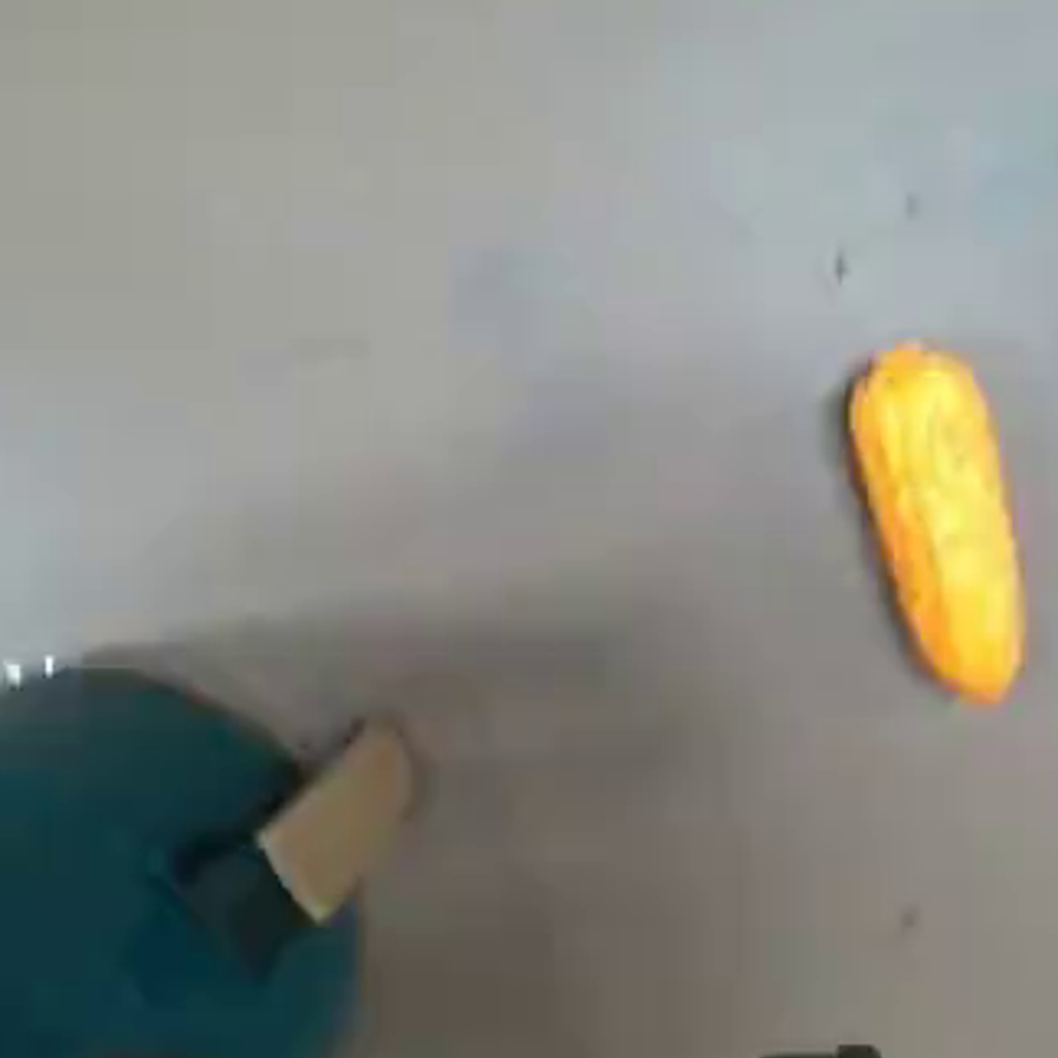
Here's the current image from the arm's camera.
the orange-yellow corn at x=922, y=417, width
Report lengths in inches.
Roughly 1.8 inches.

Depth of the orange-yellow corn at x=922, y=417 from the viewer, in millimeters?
The camera is 443 millimeters from the orange-yellow corn at x=922, y=417.

